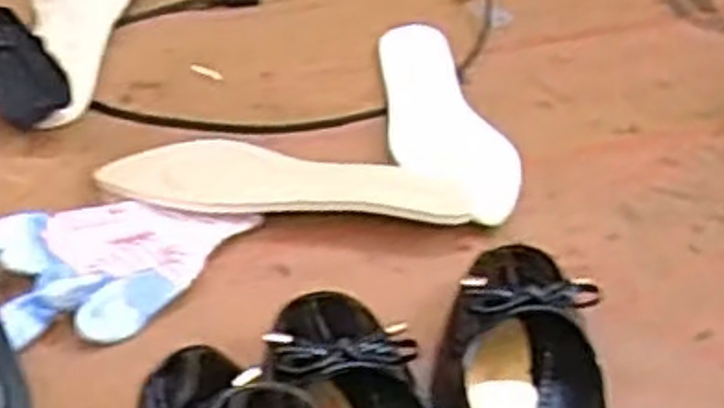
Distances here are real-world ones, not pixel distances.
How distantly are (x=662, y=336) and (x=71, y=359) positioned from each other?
13.14 inches

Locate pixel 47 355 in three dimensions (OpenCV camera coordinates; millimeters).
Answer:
(-166, 80, 551)

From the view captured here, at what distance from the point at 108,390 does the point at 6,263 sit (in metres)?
0.098

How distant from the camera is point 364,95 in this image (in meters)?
0.776

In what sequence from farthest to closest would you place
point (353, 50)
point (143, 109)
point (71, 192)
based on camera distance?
point (353, 50), point (143, 109), point (71, 192)

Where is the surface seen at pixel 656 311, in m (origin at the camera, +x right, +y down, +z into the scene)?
(0.177, 0.064, 0.617)

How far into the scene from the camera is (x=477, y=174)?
68.4 centimetres

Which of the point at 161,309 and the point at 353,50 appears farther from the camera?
the point at 353,50

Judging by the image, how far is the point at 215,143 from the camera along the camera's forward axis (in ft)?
2.260

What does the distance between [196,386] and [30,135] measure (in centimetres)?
26.8

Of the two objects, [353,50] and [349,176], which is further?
[353,50]

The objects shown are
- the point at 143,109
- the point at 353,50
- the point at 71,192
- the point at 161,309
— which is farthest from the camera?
the point at 353,50

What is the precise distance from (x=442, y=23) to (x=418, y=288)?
31.7cm

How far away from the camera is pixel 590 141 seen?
73.3cm

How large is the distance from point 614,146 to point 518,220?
0.381 ft

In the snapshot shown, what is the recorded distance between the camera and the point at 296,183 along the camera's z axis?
66.6cm

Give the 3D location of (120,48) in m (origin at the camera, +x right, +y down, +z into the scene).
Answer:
(-0.181, -0.116, 0.792)

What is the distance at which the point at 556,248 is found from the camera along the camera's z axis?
65.0 cm

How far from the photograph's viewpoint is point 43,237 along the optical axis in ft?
1.977

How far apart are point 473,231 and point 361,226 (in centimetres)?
7.1

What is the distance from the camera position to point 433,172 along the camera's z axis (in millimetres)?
687

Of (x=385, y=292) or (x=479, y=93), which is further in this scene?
(x=479, y=93)

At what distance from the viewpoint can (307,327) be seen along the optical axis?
0.557m
